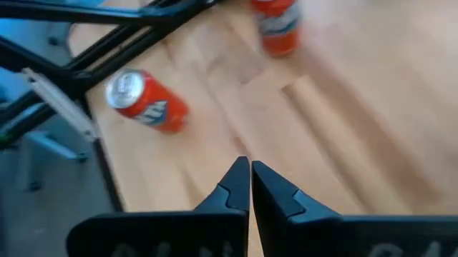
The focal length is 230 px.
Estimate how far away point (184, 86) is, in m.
0.405
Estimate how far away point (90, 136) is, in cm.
43.1
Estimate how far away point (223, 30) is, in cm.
41.1
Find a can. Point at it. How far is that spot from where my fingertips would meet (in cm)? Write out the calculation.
Where the fingertips would meet: at (256, 167), depth ≈ 10.9 cm
Can: at (140, 98), depth ≈ 27.7 cm
Ahead = object depth - fingertip depth = 27.7 - 10.9 = 16.8 cm
Right of the fingertips ≈ -12.2 cm
Down from the fingertips ≈ -5.4 cm
Distance = √(ahead² + right² + down²) = √(16.8² + (-12.2)² + (-5.4)²) = 21.5 cm
